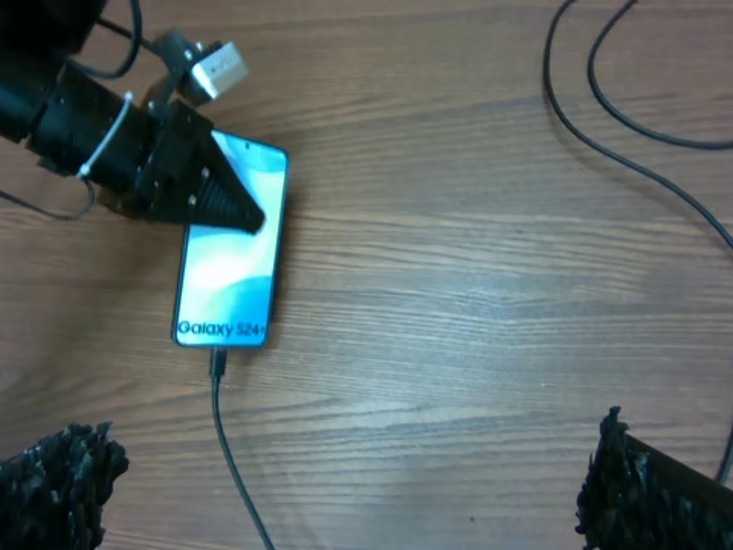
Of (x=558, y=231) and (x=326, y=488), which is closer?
(x=326, y=488)

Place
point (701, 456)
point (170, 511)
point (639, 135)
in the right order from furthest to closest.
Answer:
1. point (639, 135)
2. point (170, 511)
3. point (701, 456)

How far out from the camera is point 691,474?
7.4cm

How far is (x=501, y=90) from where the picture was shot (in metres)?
0.462

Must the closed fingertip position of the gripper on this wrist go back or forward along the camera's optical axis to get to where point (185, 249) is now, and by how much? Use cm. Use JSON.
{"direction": "forward", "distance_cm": 26.6}

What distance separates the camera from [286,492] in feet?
1.293

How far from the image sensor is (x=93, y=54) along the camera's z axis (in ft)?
1.753

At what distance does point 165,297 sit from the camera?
449 mm

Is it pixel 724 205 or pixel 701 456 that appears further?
pixel 724 205

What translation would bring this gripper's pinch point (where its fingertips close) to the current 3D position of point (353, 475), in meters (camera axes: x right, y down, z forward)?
(-0.008, 0.124, 0.297)

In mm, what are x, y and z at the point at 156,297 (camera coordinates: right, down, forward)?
(-193, 20, 450)

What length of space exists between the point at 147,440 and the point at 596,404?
368 mm

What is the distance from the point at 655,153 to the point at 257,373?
391 millimetres

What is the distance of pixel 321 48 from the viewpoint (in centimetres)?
49.9

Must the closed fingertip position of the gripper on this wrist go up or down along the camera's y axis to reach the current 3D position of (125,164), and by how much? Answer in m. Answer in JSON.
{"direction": "up", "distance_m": 0.101}

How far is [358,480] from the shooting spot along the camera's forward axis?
1.280 feet

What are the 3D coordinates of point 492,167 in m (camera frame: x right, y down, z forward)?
(0.112, -0.096, 0.443)

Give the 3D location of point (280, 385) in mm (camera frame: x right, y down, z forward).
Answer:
(-73, 93, 416)

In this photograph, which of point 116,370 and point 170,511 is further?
point 116,370

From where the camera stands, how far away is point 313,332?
0.424 metres

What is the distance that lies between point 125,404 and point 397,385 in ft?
0.782

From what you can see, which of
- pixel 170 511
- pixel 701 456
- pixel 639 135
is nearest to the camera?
pixel 701 456

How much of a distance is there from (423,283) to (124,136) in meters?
0.251

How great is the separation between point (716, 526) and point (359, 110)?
0.455 meters

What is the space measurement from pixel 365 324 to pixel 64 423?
0.923 ft

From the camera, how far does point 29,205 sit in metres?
0.492

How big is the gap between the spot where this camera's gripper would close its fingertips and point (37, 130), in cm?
27.5
